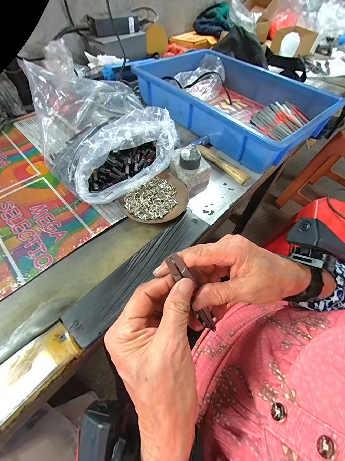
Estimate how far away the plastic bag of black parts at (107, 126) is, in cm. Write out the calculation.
Opposite edges: (24, 64), (170, 161)
Physical span ≈ 33.3 cm
Span in pixels = √((170 - 24)² + (161 - 64)²) = 175 px
Focal length ≈ 190 px
Depth = focal length · physical span / span in pixels = 190 · 33.3 / 175 = 36.2 cm
